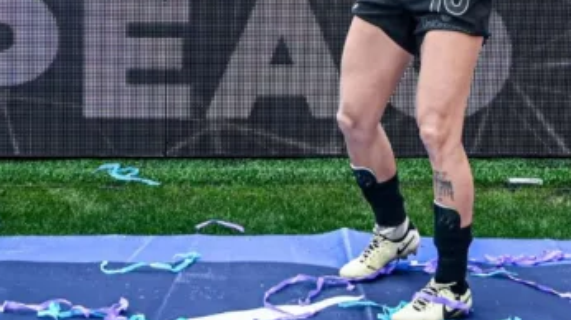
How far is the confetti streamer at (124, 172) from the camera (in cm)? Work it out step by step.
Edge pixels: (97, 168), (160, 183)
Actual size ≈ 34.2 cm
Apparent size = √((160 - 97)² + (183 - 168)²) = 65 px
Focal length ≈ 1350 px
Distance = focal length · actual size / apparent size = 1350 · 34.2 / 65 = 710.3 cm
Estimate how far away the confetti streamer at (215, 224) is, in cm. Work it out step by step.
Edge pixels: (194, 226), (245, 228)
Actual size ≈ 23.3 cm
Apparent size = √((245 - 194)² + (228 - 226)²) = 51 px
Distance = focal length · actual size / apparent size = 1350 · 23.3 / 51 = 616.8 cm
